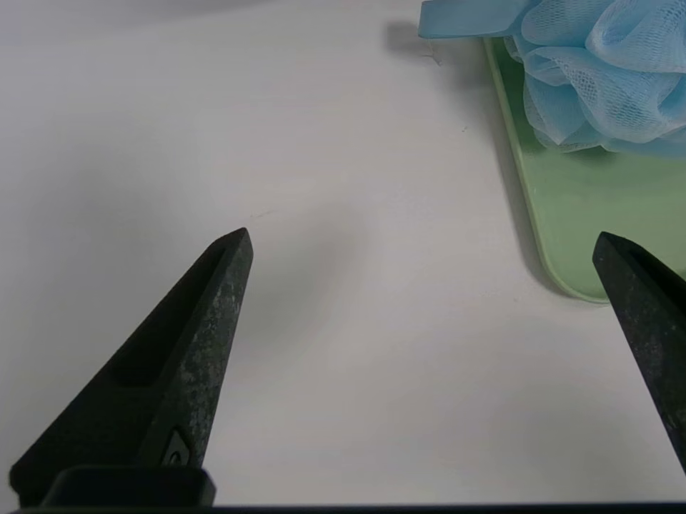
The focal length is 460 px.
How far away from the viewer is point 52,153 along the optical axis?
290 mm

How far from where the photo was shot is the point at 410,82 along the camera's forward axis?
0.906ft

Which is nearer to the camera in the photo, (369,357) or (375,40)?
(369,357)

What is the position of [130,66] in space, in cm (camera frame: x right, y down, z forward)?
(-12.8, -11.6, 29.2)

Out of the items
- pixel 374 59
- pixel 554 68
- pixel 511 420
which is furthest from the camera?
pixel 374 59

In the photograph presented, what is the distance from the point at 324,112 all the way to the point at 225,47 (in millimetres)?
74

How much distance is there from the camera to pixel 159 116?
0.287 metres

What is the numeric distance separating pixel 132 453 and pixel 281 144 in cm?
23.3

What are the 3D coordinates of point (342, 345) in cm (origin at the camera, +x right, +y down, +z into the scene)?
(0.1, 5.0, 26.3)

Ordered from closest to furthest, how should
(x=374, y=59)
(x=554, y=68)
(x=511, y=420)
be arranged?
1. (x=554, y=68)
2. (x=511, y=420)
3. (x=374, y=59)

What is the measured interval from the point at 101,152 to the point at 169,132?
4.2cm

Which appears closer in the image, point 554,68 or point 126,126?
point 554,68

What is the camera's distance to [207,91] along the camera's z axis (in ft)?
0.940

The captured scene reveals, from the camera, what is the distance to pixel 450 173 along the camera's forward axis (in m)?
0.268

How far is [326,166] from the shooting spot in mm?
275

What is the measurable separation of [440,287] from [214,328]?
18.3cm

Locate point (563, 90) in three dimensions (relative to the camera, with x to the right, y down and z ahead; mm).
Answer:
(108, -82, 216)

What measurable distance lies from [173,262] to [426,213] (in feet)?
0.492

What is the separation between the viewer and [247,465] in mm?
260

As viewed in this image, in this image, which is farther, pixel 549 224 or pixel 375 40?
pixel 375 40

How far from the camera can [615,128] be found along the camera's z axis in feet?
0.647

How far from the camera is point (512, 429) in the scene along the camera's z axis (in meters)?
0.249

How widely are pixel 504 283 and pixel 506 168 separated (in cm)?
6.8
